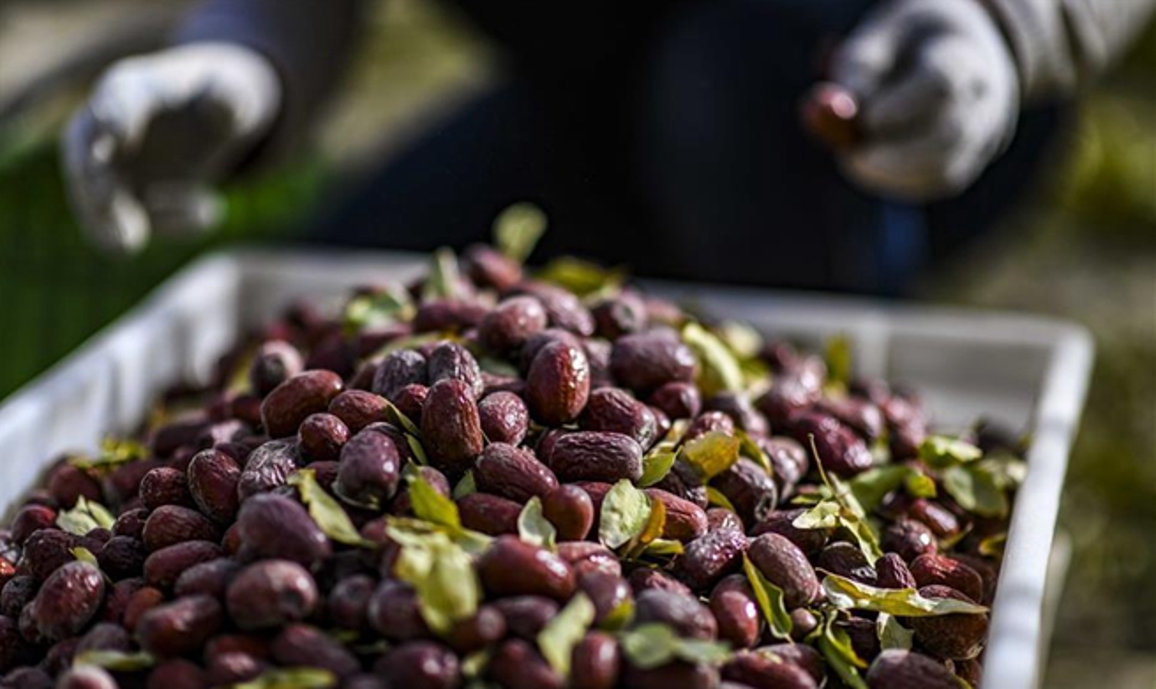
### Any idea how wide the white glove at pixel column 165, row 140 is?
9.9 cm.

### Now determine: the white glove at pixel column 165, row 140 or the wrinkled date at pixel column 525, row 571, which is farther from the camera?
The white glove.

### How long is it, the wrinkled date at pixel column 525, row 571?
3.2 cm.

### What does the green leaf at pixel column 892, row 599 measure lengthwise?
5.8 cm.

